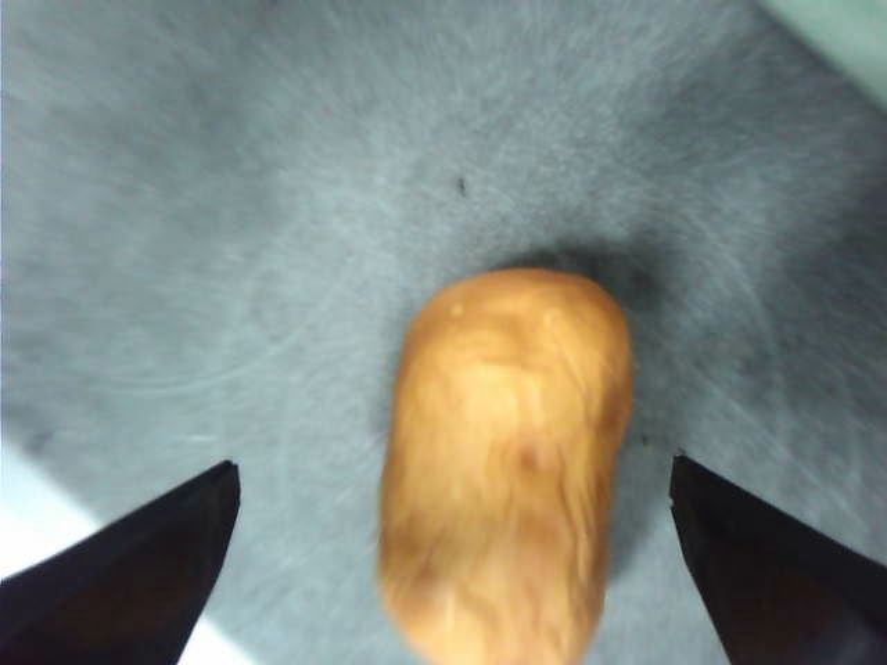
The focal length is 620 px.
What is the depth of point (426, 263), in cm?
15.6
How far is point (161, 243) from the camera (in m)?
0.166
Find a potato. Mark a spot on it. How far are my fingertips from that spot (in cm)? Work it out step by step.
Where the fingertips would meet: at (459, 480), depth: about 12.3 cm
Potato: at (513, 388), depth: about 11.1 cm
Ahead = object depth - fingertip depth = 11.1 - 12.3 = -1.2 cm
Right of the fingertips: about 0.9 cm
Down from the fingertips: about -1.9 cm
Distance = sqrt(ahead^2 + right^2 + down^2) = sqrt((-1.2)^2 + 0.9^2 + (-1.9)^2) = 2.4 cm
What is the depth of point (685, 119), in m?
0.143
